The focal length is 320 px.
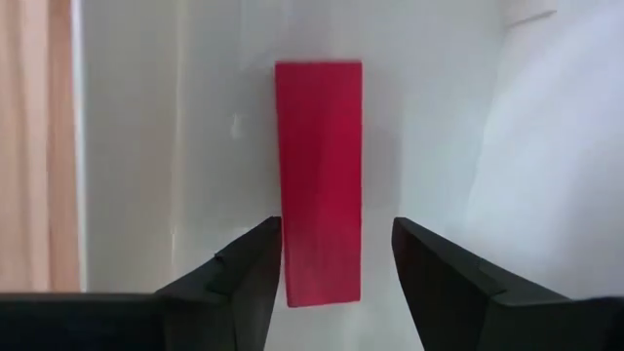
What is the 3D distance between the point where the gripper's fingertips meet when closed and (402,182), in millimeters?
44

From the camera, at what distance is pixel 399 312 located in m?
0.153

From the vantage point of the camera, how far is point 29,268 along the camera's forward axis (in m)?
0.122

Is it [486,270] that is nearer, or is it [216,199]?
[486,270]

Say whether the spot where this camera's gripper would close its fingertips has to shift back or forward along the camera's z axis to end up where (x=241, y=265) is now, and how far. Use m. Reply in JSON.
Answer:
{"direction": "back", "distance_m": 0.040}

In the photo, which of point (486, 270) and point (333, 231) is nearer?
point (486, 270)

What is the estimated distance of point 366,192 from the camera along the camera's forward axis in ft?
0.445

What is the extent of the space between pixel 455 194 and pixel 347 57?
0.078 metres

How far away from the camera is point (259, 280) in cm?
7.5

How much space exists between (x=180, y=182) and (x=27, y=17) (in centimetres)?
7.2

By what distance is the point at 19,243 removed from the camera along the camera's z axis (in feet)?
0.391

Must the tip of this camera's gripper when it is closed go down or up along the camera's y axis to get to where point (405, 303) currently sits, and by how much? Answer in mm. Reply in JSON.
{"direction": "down", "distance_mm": 42}

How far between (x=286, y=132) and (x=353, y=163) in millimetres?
25

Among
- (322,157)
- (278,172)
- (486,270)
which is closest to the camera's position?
(486,270)

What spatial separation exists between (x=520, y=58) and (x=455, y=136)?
4.2 cm

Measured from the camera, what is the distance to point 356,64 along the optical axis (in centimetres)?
10.4

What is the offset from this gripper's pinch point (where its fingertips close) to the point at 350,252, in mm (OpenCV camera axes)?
(3, 7, 4)

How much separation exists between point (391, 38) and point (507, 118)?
0.062 metres

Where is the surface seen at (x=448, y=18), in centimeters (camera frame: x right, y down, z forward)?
(5.4, -6.4, 12.5)

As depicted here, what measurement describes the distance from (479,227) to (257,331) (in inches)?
4.63

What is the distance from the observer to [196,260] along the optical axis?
131 millimetres

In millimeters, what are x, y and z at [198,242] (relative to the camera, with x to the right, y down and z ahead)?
(-47, 26, 128)

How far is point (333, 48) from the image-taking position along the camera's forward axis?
121 mm

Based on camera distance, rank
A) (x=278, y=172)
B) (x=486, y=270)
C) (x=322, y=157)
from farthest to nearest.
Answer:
1. (x=278, y=172)
2. (x=322, y=157)
3. (x=486, y=270)

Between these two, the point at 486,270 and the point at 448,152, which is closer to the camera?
the point at 486,270

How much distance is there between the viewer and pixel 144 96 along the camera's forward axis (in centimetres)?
11.5

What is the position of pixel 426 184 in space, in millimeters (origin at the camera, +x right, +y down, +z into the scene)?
(50, 3, 140)
